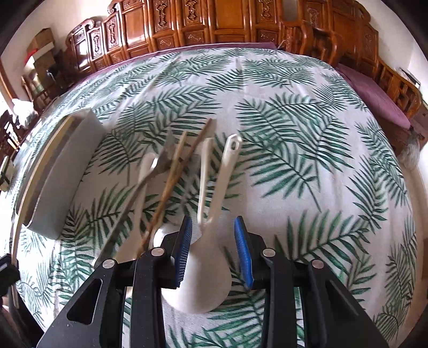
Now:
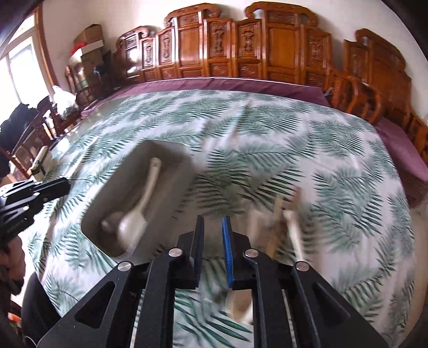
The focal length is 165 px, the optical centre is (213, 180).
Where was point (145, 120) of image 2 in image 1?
[80, 102]
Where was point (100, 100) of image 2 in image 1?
[55, 99]
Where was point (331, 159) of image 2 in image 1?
[267, 89]
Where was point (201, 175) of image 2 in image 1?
[108, 133]
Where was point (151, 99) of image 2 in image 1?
[91, 83]
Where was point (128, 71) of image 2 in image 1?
[80, 65]
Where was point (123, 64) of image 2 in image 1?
[75, 59]
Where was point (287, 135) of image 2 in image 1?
[211, 75]
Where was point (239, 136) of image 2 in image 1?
[155, 88]
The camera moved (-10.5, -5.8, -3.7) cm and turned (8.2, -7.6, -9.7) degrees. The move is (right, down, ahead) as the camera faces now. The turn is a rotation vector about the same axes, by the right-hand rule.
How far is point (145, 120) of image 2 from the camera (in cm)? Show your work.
In image 1: (80, 102)
Lens distortion: too large to triangulate
Depth by eye ≈ 46.8 cm
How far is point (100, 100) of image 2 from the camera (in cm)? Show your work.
In image 1: (55, 99)
Lens distortion: too large to triangulate
Depth by eye ≈ 120.5 cm
